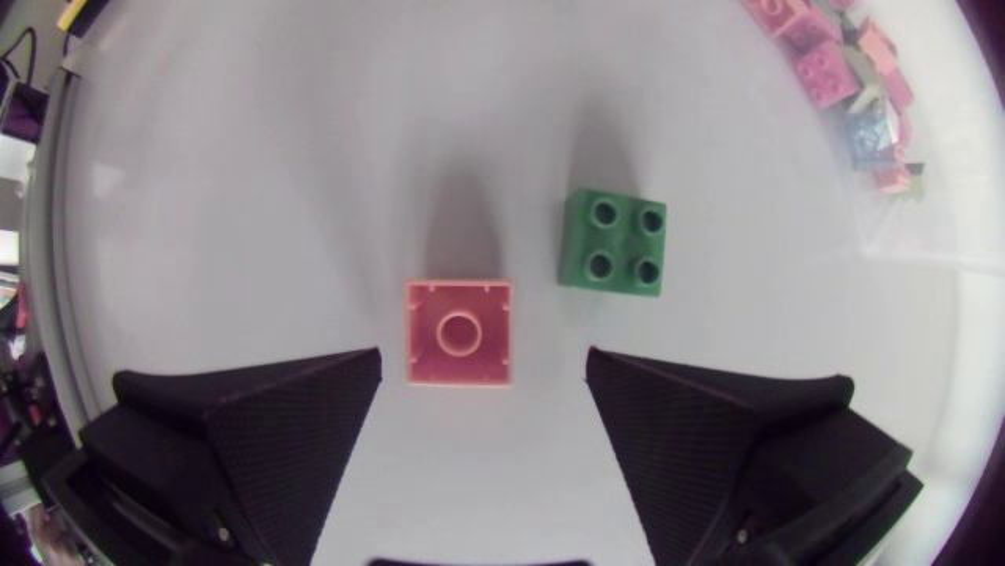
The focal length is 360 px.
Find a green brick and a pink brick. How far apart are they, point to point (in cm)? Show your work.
Green brick: at (614, 241), depth ~ 10.6 cm
Pink brick: at (457, 332), depth ~ 10.6 cm
Difference across the image ~ 5.6 cm
Depth difference = 10.6 - 10.6 = 0.0 cm
Total distance = sqrt(difference across the image**2 + depth difference**2) = sqrt(5.6**2 + 0.0**2) = 5.6 cm
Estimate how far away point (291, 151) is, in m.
0.125
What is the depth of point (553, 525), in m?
0.121
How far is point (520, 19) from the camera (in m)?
0.127
